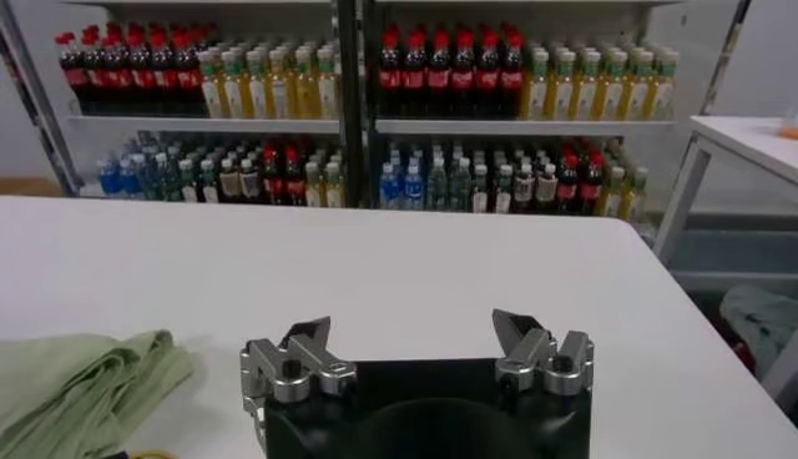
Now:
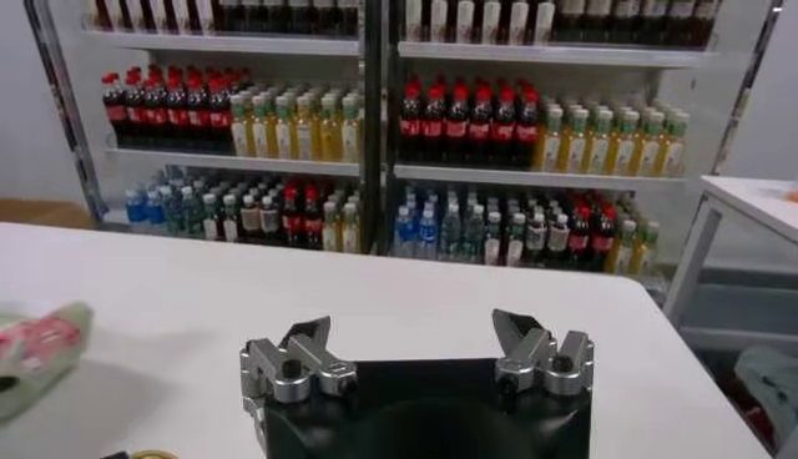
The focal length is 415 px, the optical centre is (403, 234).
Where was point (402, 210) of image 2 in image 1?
[386, 167]
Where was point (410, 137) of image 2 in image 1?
[391, 90]
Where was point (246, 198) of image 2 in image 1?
[224, 163]
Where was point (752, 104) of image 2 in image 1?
[741, 40]
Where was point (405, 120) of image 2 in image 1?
[385, 71]
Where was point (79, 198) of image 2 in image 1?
[48, 172]
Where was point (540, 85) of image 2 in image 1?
[524, 28]
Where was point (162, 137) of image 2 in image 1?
[129, 101]
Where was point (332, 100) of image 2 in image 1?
[306, 53]
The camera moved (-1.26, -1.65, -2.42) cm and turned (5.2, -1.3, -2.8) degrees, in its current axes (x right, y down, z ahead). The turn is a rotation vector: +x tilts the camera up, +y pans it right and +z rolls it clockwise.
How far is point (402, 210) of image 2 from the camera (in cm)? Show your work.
Same point in image 1: (386, 167)
Lens distortion: small
Corrected for the turn = (386, 167) rotated by (-5.2, 1.3, 2.8) degrees = (398, 205)
Disparity in y = 205 - 210 = -5 px, too small to triangulate
Estimated depth ~ 138.8 cm
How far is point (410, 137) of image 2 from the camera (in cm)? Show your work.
Same point in image 1: (391, 90)
Lens distortion: small
Corrected for the turn = (391, 90) rotated by (-5.2, 1.3, 2.8) degrees = (407, 131)
Disparity in y = 131 - 137 = -6 px, too small to triangulate
Estimated depth ~ 129.0 cm
